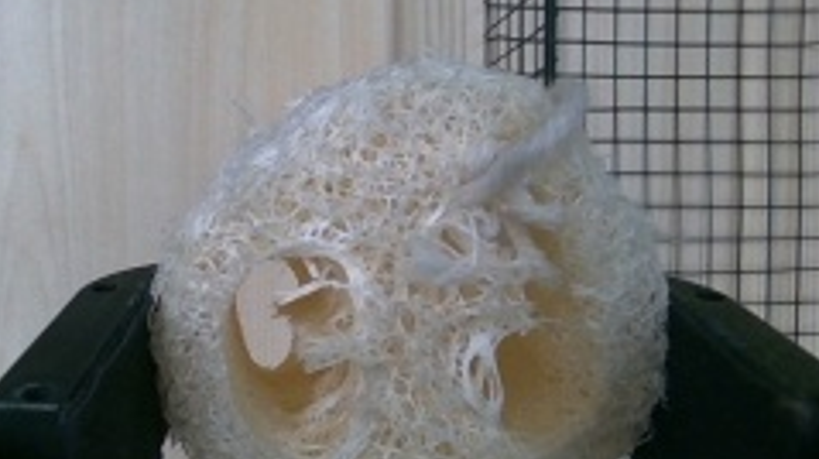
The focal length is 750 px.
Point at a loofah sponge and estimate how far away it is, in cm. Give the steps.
Position in the image: (409, 320)
Edges: (171, 430), (633, 205)
Size in pixels = sqrt((633 - 171)^2 + (430 - 205)^2) = 514 px
True size: about 6.0 cm
Distance = focal length * true size / size in pixels = 750 * 6.0 / 514 = 8.8 cm
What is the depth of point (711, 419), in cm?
7.9
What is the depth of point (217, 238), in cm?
8.2
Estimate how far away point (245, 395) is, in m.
0.08
